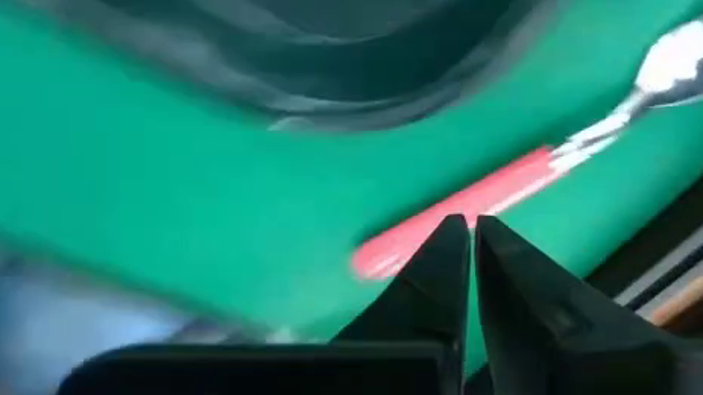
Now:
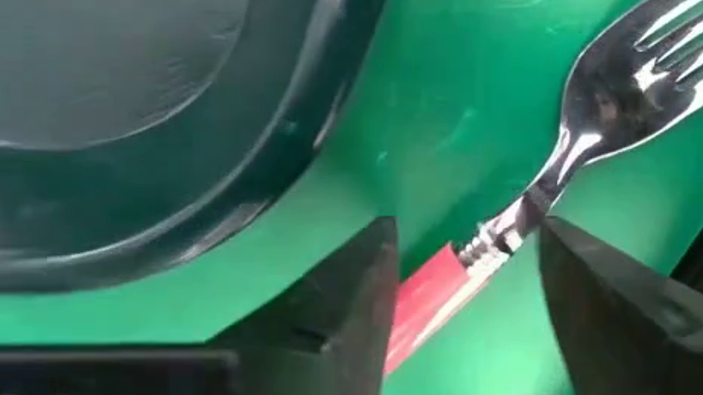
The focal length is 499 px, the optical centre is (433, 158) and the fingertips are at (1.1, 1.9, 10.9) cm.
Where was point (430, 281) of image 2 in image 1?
[526, 168]
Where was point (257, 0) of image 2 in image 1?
out of view
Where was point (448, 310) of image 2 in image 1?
[534, 188]
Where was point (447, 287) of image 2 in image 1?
[535, 173]
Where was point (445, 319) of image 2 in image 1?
[530, 193]
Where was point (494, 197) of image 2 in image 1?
[580, 120]
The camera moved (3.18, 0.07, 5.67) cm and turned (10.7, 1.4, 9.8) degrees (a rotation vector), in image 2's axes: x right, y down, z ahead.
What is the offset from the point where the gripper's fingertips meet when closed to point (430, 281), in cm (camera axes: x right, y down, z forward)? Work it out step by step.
In image 1: (526, 168)
Lens distortion: small
Without the rotation = (526, 168) rotated by (-10.7, -1.4, -9.8) degrees = (523, 247)
Disparity in x = 523 - 430 = 93 px
Pixels from centre = 523 - 433 = 90 px
Depth = (focal length * move right - pixels from centre * move ahead) / disparity = (499 * 3.18 - 90 * 5.67) / 93 = (1586.82 - 510.3) / 93 = 1076.52 / 93 = 11.6 cm
Right of the camera = (x - centre x) * depth / focal length = (430 - 433) * 11.6 / 499 = -0.1 cm
Down from the camera = (y - centre y) * depth / focal length = (281 - 158) * 11.6 / 499 = 2.9 cm
Offset = (right, down, depth) - fingertips = (-0.1, 2.9, 11.6) - (1.1, 1.9, 10.9) = (-1.2, 1.0, 0.7) cm
Would closing now pinch that exact spot? maybe
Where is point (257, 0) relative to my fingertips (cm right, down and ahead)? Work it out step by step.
In image 1: out of view, so can't triangulate
Depth by eye ~ 9.2 cm
Right of the camera = (x - centre x) * depth / focal length = (257 - 433) * 9.2 / 499 = -3.2 cm
Down from the camera = (y - centre y) * depth / focal length = (0 - 158) * 9.2 / 499 = -2.9 cm
Offset = (right, down, depth) - fingertips = (-3.2, -2.9, 9.2) - (1.1, 1.9, 10.9) = (-4.3, -4.8, -1.7) cm
Would closing now pinch that exact spot? no
